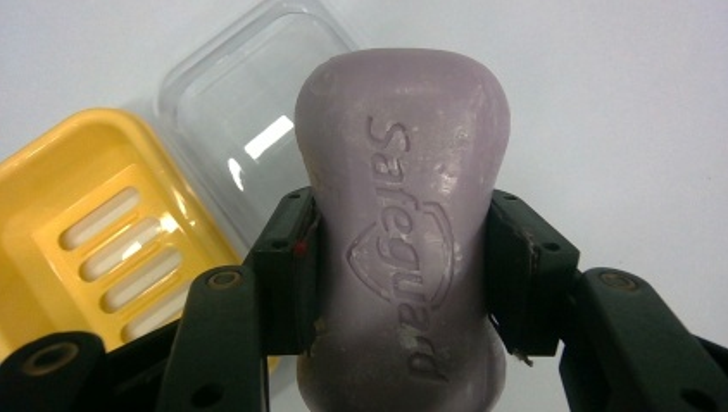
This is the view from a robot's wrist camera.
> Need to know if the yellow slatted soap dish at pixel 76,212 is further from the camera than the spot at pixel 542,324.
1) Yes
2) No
1
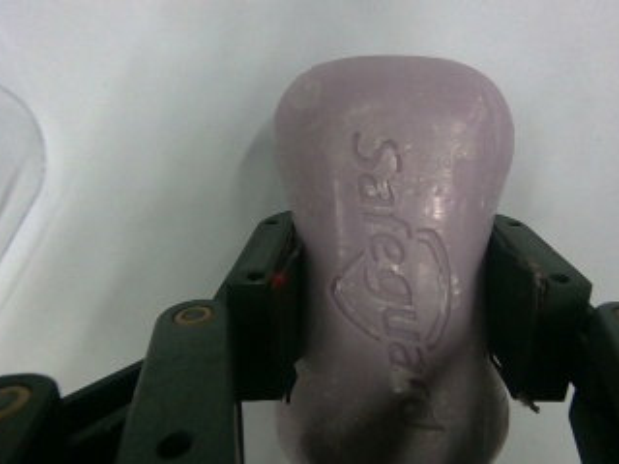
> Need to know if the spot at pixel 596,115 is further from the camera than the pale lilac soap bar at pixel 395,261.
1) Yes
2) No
1
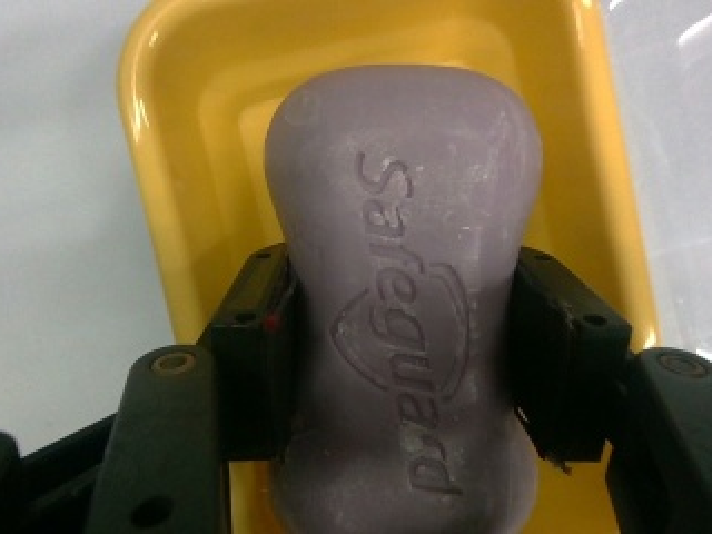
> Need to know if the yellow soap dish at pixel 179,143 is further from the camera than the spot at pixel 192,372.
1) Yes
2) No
1
